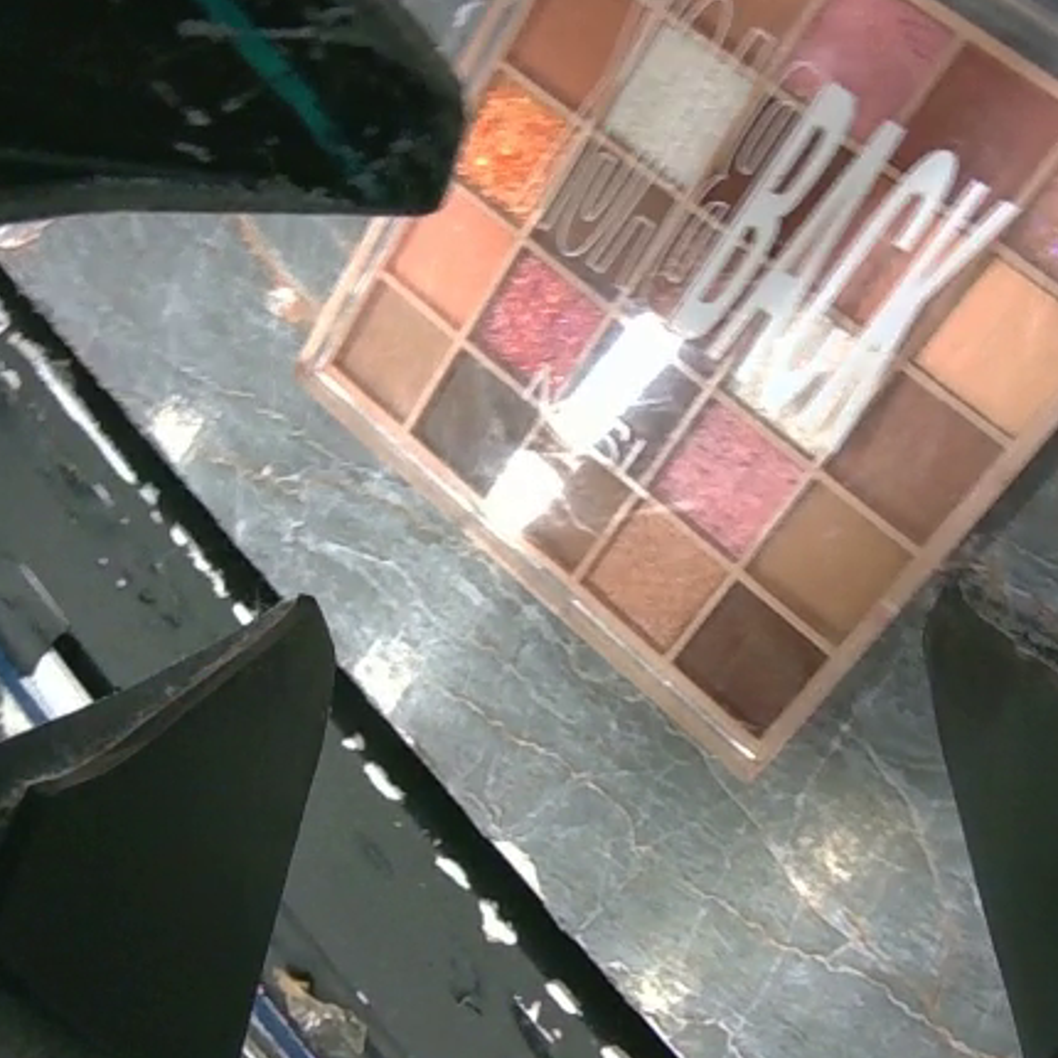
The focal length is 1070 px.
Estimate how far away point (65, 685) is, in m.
0.226
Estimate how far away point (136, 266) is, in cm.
20.4
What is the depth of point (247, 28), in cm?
7.8
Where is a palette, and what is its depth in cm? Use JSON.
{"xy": [800, 252], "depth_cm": 15.2}
